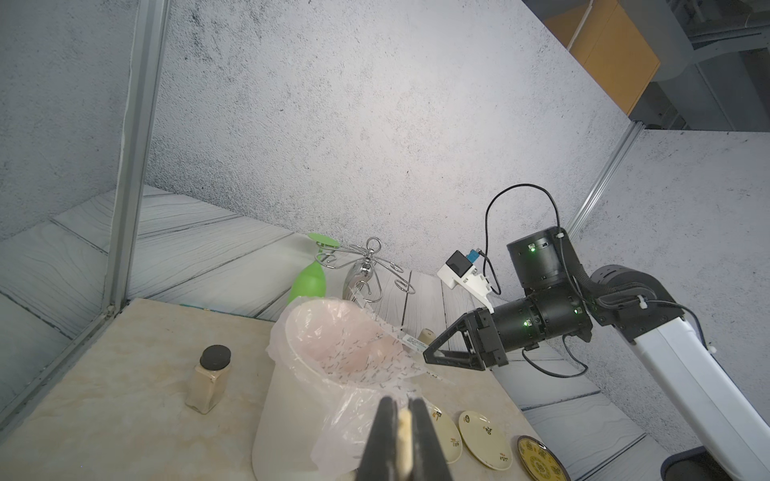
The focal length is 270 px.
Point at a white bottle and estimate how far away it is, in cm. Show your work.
Pixel: (212, 369)
Edges: (196, 410), (224, 346)
Apparent size = sqrt((224 - 196)^2 + (410 - 346)^2) = 70 px
Actual size ≈ 11.3 cm
Distance = focal length * actual size / apparent size = 270 * 11.3 / 70 = 43.6 cm
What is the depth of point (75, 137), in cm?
37.9
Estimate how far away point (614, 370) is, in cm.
77.6
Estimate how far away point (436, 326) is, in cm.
96.8
